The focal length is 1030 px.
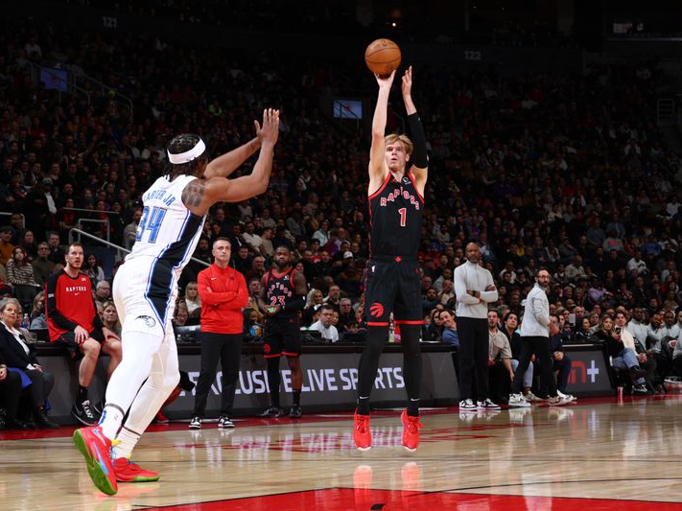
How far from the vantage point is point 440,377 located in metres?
15.7

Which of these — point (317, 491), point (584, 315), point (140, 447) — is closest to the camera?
point (317, 491)

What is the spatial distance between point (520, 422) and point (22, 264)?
751cm

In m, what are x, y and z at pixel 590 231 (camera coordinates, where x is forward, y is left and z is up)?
(26.55, -6.41, 0.62)

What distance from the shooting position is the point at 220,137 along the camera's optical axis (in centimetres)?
2273

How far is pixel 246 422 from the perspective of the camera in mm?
12281

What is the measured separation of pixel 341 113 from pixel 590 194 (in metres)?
7.43

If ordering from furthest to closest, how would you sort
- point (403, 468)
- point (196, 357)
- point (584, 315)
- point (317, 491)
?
point (584, 315), point (196, 357), point (403, 468), point (317, 491)

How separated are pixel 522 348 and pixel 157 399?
9.52 m

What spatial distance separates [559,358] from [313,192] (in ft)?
25.7

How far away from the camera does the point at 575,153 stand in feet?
100

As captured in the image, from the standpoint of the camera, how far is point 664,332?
20597 millimetres

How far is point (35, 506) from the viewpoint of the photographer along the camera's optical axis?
513 cm

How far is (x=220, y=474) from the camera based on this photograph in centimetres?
650

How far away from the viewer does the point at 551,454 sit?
7.50 m

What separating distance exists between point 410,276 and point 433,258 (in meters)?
13.8

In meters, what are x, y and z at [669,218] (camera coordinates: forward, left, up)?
(28.82, -9.16, 1.04)

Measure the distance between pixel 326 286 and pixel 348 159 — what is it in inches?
314

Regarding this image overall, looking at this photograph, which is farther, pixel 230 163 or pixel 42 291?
pixel 42 291

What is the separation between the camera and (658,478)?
587 cm

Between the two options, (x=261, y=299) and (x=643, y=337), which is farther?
(x=643, y=337)

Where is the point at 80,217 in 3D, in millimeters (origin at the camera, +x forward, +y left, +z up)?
(17654, 4463, 656)

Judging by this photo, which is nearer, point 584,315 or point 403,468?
point 403,468
